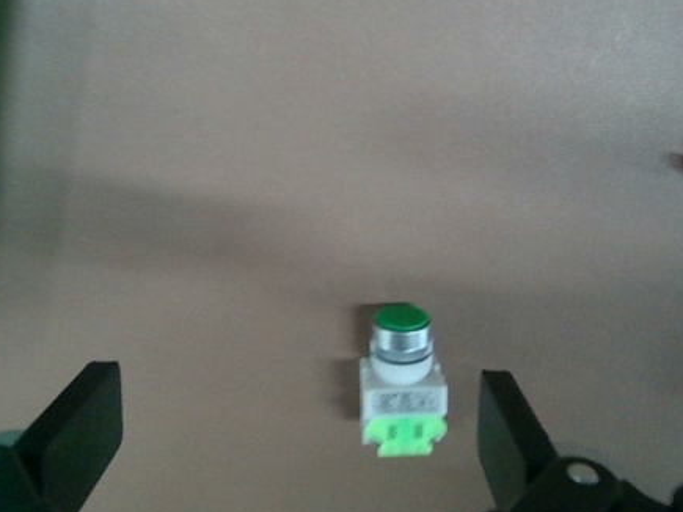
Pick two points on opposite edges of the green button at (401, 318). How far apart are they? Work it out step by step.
Actual size ≈ 2.4 cm
Opposite edges: (376, 318), (429, 318)
Size in pixels = 429 - 376 = 53 px
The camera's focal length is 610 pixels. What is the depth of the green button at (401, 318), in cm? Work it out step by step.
Distance = focal length × actual size / size in pixels = 610 × 2.4 / 53 = 27.6 cm
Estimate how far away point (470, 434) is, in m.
0.304
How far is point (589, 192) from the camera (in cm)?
27.6
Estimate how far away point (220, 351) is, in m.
0.288
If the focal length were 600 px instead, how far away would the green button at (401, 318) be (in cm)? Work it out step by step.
Distance = focal length × actual size / size in pixels = 600 × 2.4 / 53 = 27.2 cm
